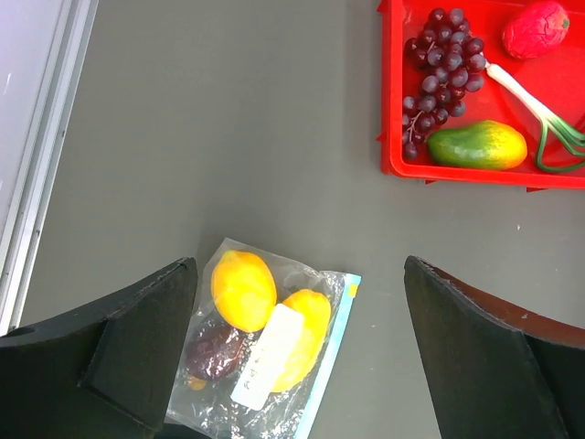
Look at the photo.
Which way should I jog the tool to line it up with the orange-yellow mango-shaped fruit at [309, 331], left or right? right
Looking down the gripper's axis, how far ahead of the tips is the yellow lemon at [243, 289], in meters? 0.099
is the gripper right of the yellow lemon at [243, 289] Yes.
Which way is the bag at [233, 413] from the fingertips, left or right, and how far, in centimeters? 6.9 left
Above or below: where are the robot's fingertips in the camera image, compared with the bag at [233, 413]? Above.
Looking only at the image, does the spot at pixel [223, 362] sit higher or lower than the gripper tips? Lower.
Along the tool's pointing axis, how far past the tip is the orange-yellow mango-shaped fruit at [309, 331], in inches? 2.8
